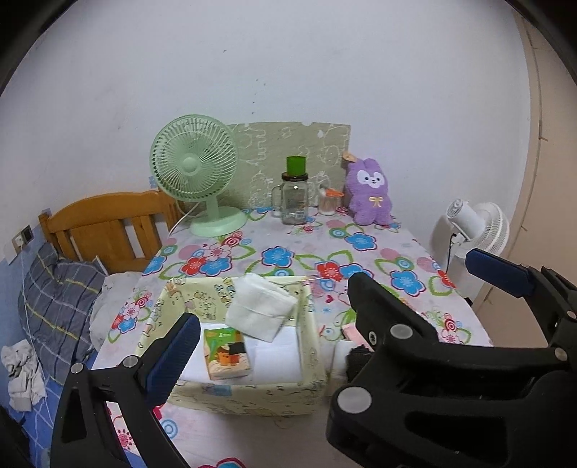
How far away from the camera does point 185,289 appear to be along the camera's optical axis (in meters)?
0.29

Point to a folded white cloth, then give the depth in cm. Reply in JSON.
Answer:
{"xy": [260, 311], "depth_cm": 26.8}

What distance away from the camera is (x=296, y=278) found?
0.936 feet

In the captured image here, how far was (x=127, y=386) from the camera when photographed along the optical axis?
0.05 meters

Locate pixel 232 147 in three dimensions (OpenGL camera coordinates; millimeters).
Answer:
(-129, 235, -446)

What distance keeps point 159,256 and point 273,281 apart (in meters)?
0.38

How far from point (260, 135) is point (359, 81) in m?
0.36

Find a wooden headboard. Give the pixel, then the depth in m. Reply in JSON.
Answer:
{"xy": [108, 223], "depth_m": 0.672}

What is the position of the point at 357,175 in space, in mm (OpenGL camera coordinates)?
(203, 230, -621)

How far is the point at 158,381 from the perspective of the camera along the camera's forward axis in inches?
2.60

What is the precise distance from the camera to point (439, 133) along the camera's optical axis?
0.60 metres

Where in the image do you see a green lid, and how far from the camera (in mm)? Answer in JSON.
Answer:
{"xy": [295, 166], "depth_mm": 547}

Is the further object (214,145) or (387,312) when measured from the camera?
(214,145)

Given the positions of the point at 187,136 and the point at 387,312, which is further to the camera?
the point at 187,136

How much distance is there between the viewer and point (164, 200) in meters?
0.65

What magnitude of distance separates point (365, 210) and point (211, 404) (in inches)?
23.32

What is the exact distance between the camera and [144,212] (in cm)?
66.8

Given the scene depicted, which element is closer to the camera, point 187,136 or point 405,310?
point 405,310

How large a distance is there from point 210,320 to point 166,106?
663 mm

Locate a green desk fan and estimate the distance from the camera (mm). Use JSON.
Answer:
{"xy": [195, 169], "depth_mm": 432}

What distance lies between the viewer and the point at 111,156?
56.1 cm

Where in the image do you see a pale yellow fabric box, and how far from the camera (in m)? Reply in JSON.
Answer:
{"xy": [249, 396], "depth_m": 0.165}
